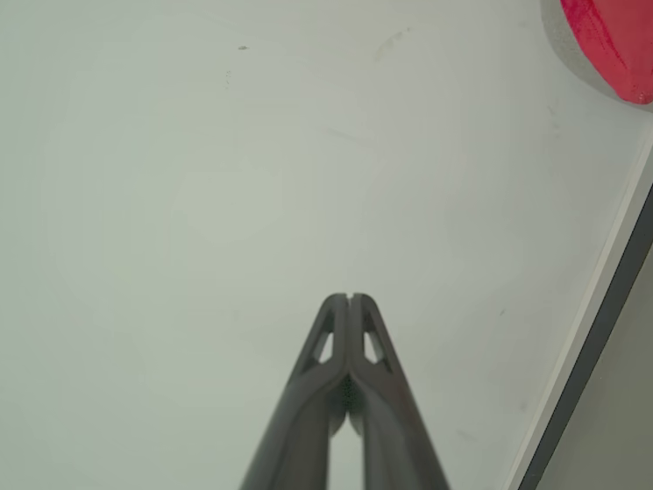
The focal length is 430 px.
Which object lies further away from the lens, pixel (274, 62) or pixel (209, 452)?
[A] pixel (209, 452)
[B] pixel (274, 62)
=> [A] pixel (209, 452)
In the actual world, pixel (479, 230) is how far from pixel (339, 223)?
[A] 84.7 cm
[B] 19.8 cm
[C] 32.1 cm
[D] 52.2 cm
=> [B] 19.8 cm
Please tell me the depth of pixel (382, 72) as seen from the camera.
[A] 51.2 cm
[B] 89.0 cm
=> [A] 51.2 cm
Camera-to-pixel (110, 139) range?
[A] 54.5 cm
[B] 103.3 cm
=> [A] 54.5 cm
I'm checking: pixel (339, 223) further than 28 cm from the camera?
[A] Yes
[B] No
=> [A] Yes
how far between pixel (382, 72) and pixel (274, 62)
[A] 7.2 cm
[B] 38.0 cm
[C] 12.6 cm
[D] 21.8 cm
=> [C] 12.6 cm
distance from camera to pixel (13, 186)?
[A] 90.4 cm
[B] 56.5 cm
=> [B] 56.5 cm
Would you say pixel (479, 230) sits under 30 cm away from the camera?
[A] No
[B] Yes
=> [A] No
